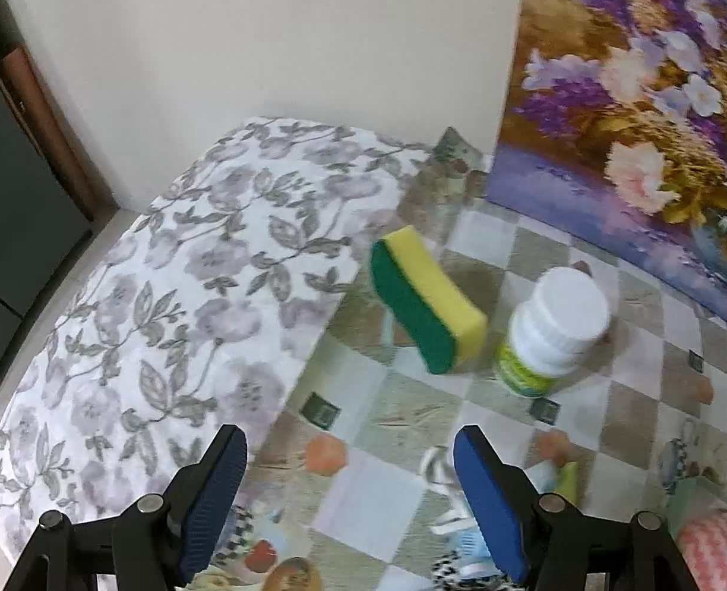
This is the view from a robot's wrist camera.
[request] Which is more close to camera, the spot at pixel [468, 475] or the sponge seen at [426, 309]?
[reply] spot at pixel [468, 475]
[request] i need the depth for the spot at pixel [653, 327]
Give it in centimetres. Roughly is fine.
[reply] 29
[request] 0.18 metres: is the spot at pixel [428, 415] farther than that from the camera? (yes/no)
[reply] yes
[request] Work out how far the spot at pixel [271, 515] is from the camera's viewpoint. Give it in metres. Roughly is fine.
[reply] 0.22
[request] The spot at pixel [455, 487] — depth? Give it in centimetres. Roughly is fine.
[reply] 23
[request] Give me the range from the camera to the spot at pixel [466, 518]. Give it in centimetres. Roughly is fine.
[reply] 22
